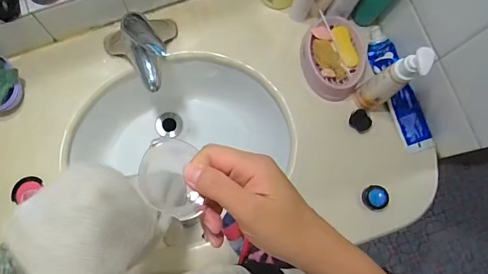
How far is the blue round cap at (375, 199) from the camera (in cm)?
62.0
